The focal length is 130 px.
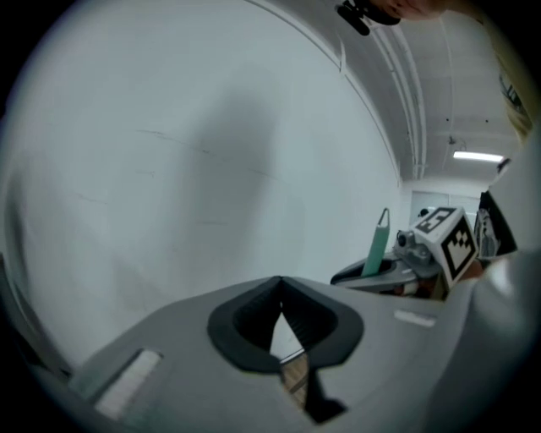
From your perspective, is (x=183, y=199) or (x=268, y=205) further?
(x=268, y=205)

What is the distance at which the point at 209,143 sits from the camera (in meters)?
0.27

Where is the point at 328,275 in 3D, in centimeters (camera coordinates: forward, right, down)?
(64.7, 29.5, 34.5)

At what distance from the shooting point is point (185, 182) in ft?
0.84

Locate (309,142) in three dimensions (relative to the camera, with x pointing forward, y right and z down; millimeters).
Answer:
(450, 131, -281)

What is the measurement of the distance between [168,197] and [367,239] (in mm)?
1303

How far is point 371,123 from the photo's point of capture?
2.947ft

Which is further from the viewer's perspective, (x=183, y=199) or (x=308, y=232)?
(x=308, y=232)

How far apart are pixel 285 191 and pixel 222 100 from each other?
0.33 metres

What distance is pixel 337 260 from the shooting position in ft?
2.24

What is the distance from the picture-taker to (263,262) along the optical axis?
1.333 ft

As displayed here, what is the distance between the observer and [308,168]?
461 mm

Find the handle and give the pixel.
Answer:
[377,244]

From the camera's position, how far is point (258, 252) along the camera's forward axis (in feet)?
1.28

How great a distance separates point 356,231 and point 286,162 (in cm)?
70.2

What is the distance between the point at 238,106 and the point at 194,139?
6.20 inches

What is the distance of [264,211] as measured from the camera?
0.38 m

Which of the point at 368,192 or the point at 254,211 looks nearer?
the point at 254,211
